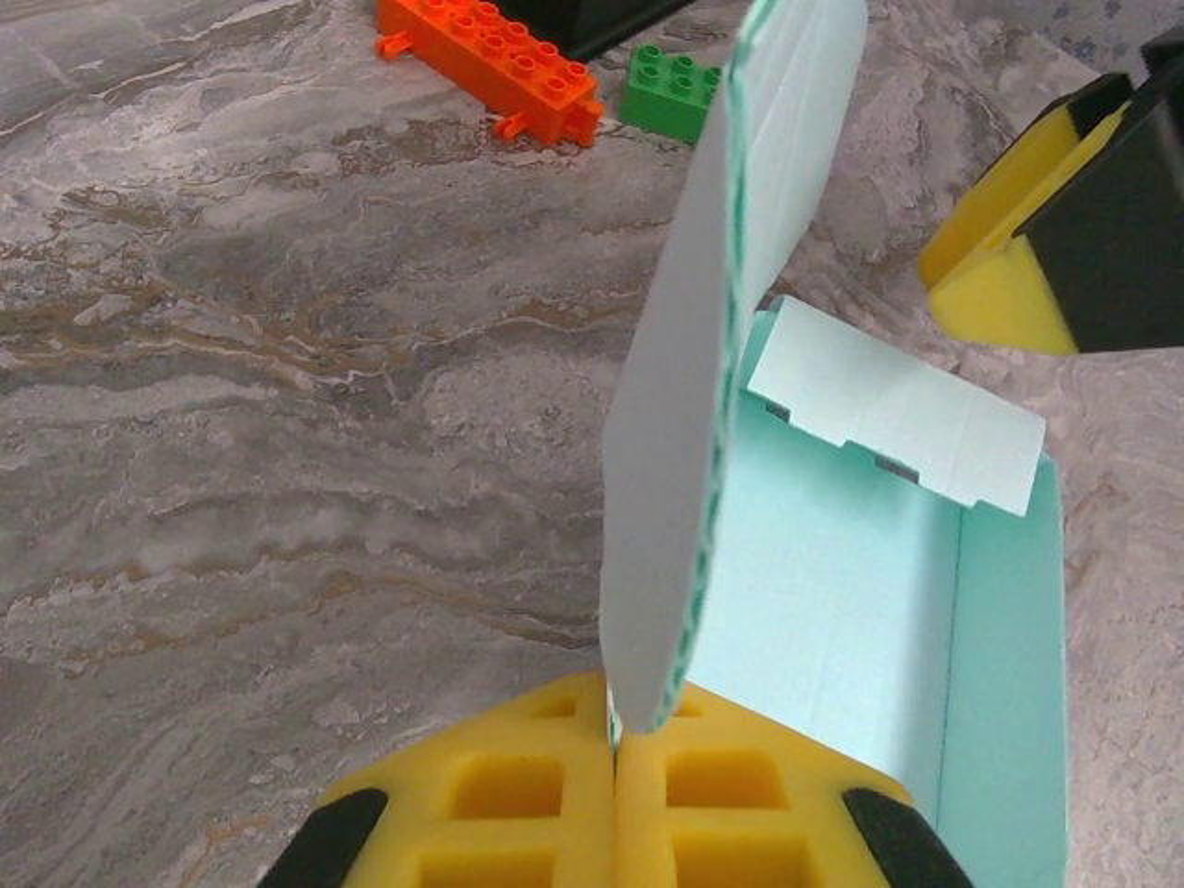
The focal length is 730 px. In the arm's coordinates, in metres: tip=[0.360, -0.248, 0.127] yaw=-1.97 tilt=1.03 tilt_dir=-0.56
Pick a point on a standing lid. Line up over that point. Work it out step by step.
Standing lid: pixel (689, 407)
Going straight down, the gripper lands at: (611, 718)
Error right in the image ≈ -0.006 m, ignoring height (the point only appears right of the landing spot because of the viewpoint)
Error up in the image ≈ 0.014 m
Image right, in the arm's axes = (cos(yaw), sin(yaw)) = (cos(-1.97), sin(-1.97)) = (-0.389, -0.921)
Image up, in the arm's axes = (-sin(yaw), cos(yaw)) = (0.921, -0.389)
Move = error right × image right + error up × image up = -0.006 × (-0.389, -0.921) + 0.014 × (0.921, -0.389) = (0.015, 0.000) m
New position = tip + move = (0.360, -0.248) + (0.015, 0.000) = (0.375, -0.248) m
Distance to move = √(0.015² + 0.000²) = 0.015 m
Lined up before the move (within 0.02 m)? 0.015 < 0.02, so yes
